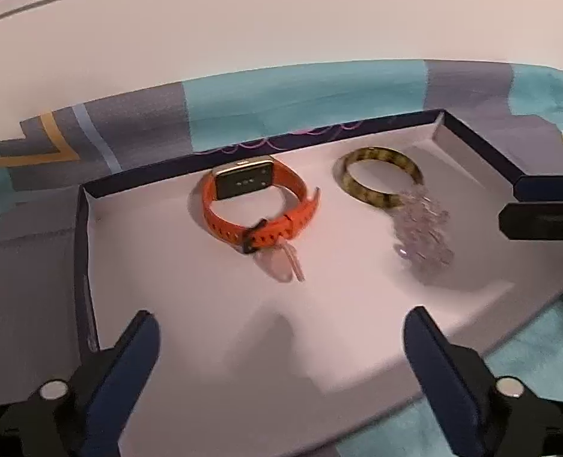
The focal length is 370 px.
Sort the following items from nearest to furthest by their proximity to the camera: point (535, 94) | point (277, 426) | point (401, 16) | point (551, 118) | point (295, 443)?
point (295, 443)
point (277, 426)
point (401, 16)
point (551, 118)
point (535, 94)

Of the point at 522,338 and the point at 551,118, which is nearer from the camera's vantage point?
the point at 522,338

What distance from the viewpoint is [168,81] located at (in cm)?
28.4

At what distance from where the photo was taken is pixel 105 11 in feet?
0.736

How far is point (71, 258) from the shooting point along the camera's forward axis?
0.670 feet

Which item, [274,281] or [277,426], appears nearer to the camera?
[277,426]

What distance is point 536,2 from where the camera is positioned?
353 millimetres

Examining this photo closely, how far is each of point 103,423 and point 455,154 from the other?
31.4 centimetres

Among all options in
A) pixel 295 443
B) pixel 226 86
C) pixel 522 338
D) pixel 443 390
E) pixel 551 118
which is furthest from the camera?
pixel 551 118

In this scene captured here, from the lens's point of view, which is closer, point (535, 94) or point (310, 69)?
point (310, 69)

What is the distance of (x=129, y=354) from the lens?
0.091 m

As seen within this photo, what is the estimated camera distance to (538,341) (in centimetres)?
17.2

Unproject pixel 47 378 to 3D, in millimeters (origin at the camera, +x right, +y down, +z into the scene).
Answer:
(-119, 78, 149)

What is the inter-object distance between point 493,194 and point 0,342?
360 millimetres

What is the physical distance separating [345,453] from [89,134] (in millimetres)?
284

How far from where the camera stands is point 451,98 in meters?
0.382

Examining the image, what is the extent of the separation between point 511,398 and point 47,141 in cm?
32.6

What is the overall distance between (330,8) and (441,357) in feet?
1.019

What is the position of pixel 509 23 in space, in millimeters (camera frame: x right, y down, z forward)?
(303, -267, 364)

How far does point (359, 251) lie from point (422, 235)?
44 millimetres

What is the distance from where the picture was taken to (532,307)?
187 mm

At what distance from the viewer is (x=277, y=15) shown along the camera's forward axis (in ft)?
0.919

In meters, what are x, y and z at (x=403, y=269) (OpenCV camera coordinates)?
(0.072, 0.024, 0.210)
